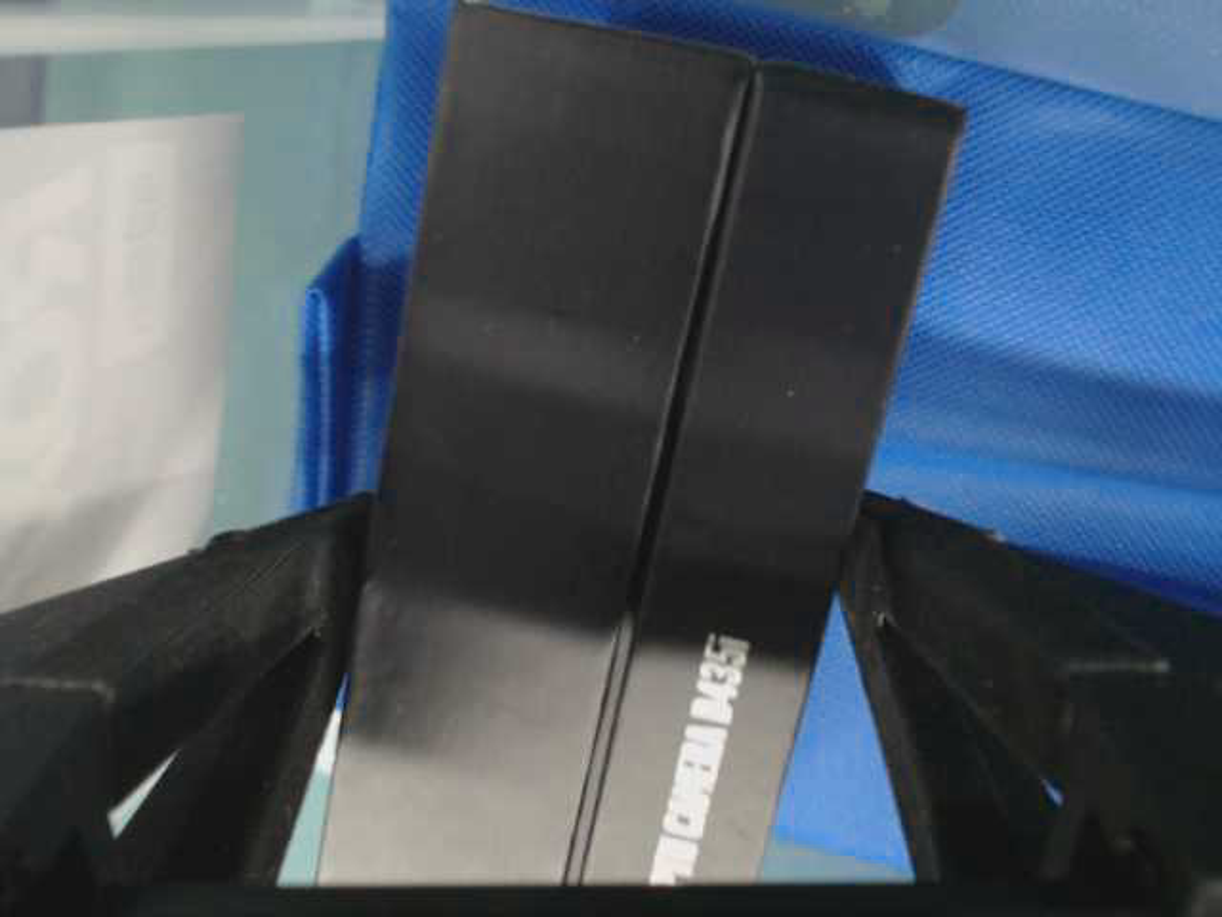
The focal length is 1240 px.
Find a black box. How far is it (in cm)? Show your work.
Position in the image: (631, 383)
Opposite edges: (388, 443), (853, 524)
Span in pixels = √((853 − 388)² + (524 − 443)²) = 472 px
Physical span ≈ 5.1 cm
Distance = focal length × physical span ÷ span in pixels = 1240 × 5.1 ÷ 472 = 13.4 cm
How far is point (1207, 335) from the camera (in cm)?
20.4
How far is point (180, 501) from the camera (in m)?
0.183
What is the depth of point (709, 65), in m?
0.121
